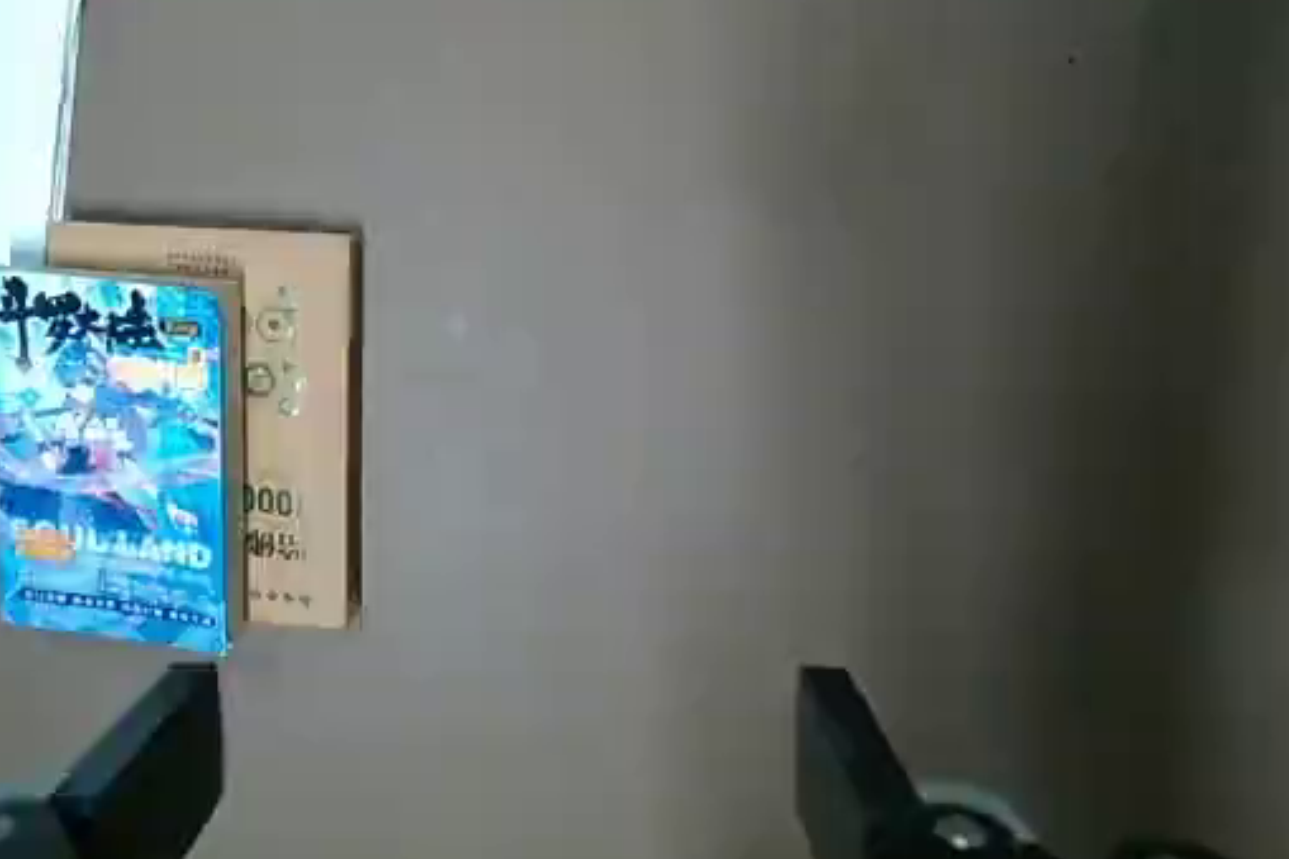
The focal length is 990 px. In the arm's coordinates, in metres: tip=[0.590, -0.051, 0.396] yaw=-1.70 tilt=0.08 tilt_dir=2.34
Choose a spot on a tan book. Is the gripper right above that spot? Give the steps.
Tan book: pixel (295, 272)
Going straight down, the gripper lands at: (600, 316)
Gap right in the image ≈ -0.165 m
Gap up in the image ≈ 0.026 m
Image right, in the arm's axes = (cos(yaw), sin(yaw)) = (cos(-1.70), sin(-1.70)) = (-0.129, -0.992)
Image up, in the arm's axes = (-sin(yaw), cos(yaw)) = (0.992, -0.129)
Move = gap right * image right + gap up * image up = -0.165 * (-0.129, -0.992) + 0.026 * (0.992, -0.129) = (0.047, 0.160) m
Target = tip + move = (0.590, -0.051) + (0.047, 0.160) = (0.637, 0.109) m
Length of the move = sqrt(0.047^2 + 0.160^2) = 0.167 m
Lined up (within 0.02 m)? 0.167 >= 0.02, so no
